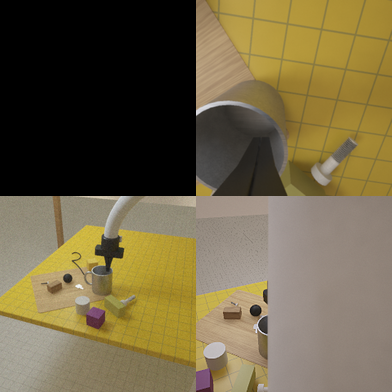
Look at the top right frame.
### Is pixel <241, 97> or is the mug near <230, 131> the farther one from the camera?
The mug near <230, 131>.

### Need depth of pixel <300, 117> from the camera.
8.5in.

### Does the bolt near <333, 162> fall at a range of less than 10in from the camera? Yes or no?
Yes.

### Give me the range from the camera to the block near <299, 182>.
8.3in.

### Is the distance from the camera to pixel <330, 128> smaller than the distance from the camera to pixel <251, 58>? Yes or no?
No.

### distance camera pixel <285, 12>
6.9in.

